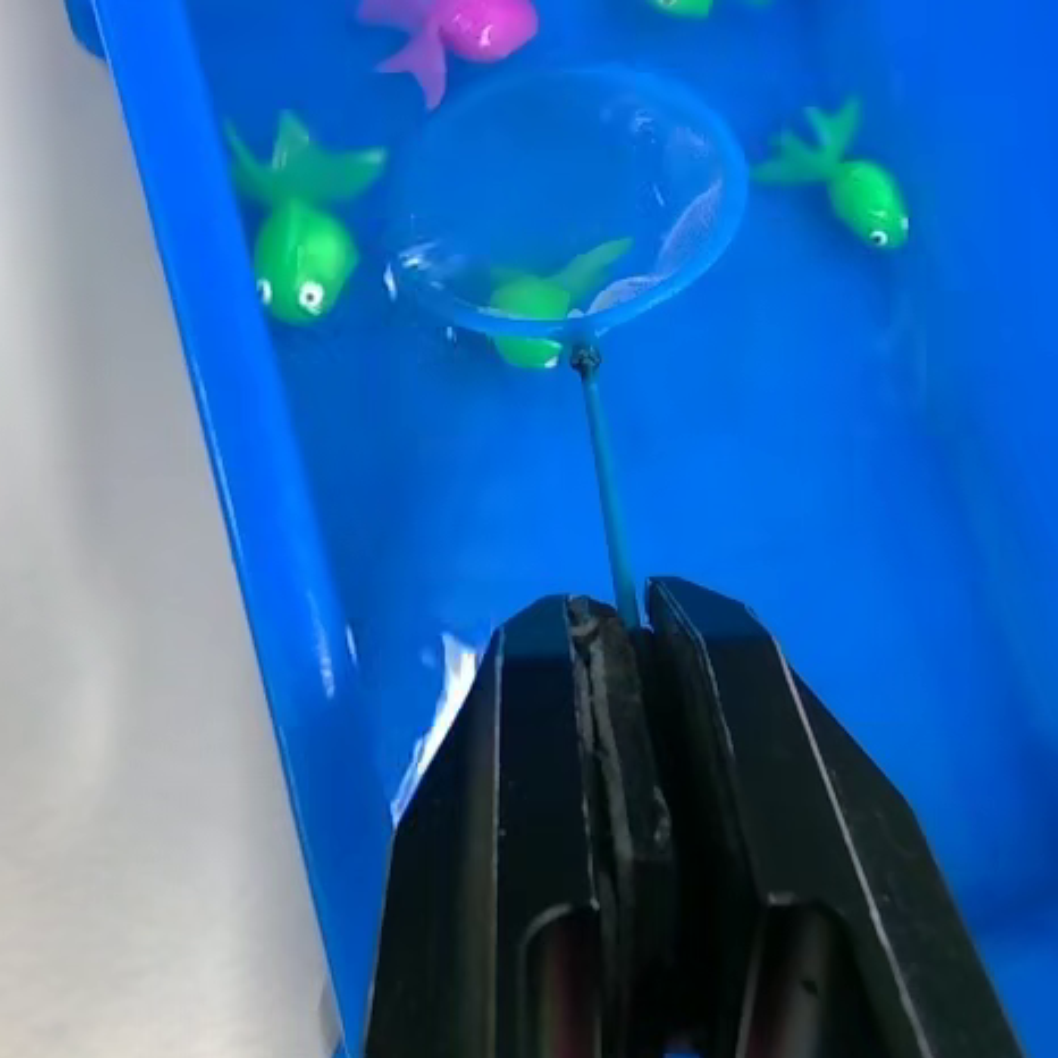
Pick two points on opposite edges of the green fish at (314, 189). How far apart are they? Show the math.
Actual span ≈ 3.6 cm
Endpoints: (297, 116), (338, 293)
Span in the image = √((338 - 297)² + (293 - 116)²) = 182 px
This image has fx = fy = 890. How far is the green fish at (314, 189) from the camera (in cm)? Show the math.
Depth = focal length · actual span / span in the image = 890 · 3.6 / 182 = 17.6 cm
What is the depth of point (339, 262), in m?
0.16
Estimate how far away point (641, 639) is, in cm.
8.3
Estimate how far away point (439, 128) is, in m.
0.17
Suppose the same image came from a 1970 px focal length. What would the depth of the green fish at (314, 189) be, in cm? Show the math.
Depth = focal length · actual span / span in the image = 1970 · 3.6 / 182 = 39.0 cm
